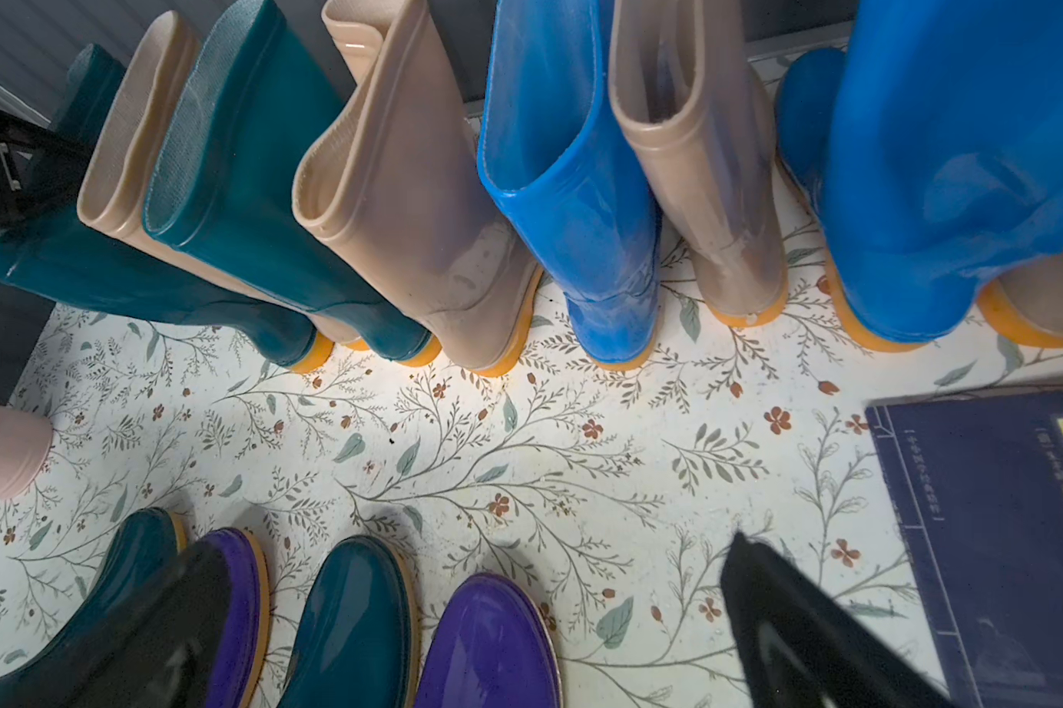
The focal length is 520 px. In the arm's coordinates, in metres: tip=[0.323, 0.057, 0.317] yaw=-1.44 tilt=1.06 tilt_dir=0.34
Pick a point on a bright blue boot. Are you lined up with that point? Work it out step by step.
Bright blue boot: pixel (1037, 89)
Where the gripper would land if lowered vertically: (645, 611)
Gap right in the picture ≈ 0.184 m
Gap up in the picture ≈ 0.151 m
Picture right, in the arm's axes = (cos(yaw), sin(yaw)) = (cos(-1.44), sin(-1.44)) = (0.130, -0.991)
Picture up, in the arm's axes = (-sin(yaw), cos(yaw)) = (0.991, 0.130)
Move = gap right * picture right + gap up * picture up = 0.184 * (0.130, -0.991) + 0.151 * (0.991, 0.130) = (0.174, -0.163) m
Target = tip + move = (0.323, 0.057) + (0.174, -0.163) = (0.497, -0.106) m
Distance to move = sqrt(0.174^2 + (-0.163)^2) = 0.238 m
Lined up (within 0.02 m)? 0.238 >= 0.02, so no
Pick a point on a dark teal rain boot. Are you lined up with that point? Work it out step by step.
Dark teal rain boot: pixel (258, 102)
Where the gripper would land if lowered vertically: (645, 611)
Gap right in the picture ≈ -0.164 m
Gap up in the picture ≈ 0.236 m
Picture right, in the arm's axes = (cos(yaw), sin(yaw)) = (cos(-1.44), sin(-1.44)) = (0.130, -0.991)
Picture up, in the arm's axes = (-sin(yaw), cos(yaw)) = (0.991, 0.130)
Move = gap right * picture right + gap up * picture up = -0.164 * (0.130, -0.991) + 0.236 * (0.991, 0.130) = (0.213, 0.193) m
Target = tip + move = (0.323, 0.057) + (0.213, 0.193) = (0.536, 0.250) m
Distance to move = sqrt(0.213^2 + 0.193^2) = 0.287 m
Lined up (within 0.02 m)? 0.287 >= 0.02, so no
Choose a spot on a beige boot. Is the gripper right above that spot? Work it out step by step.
Beige boot: pixel (392, 201)
Where the gripper would land if lowered vertically: (645, 611)
Gap right in the picture ≈ -0.075 m
Gap up in the picture ≈ 0.156 m
Picture right, in the arm's axes = (cos(yaw), sin(yaw)) = (cos(-1.44), sin(-1.44)) = (0.130, -0.991)
Picture up, in the arm's axes = (-sin(yaw), cos(yaw)) = (0.991, 0.130)
Move = gap right * picture right + gap up * picture up = -0.075 * (0.130, -0.991) + 0.156 * (0.991, 0.130) = (0.145, 0.095) m
Target = tip + move = (0.323, 0.057) + (0.145, 0.095) = (0.468, 0.152) m
Distance to move = sqrt(0.145^2 + 0.095^2) = 0.173 m
Lined up (within 0.02 m)? 0.173 >= 0.02, so no
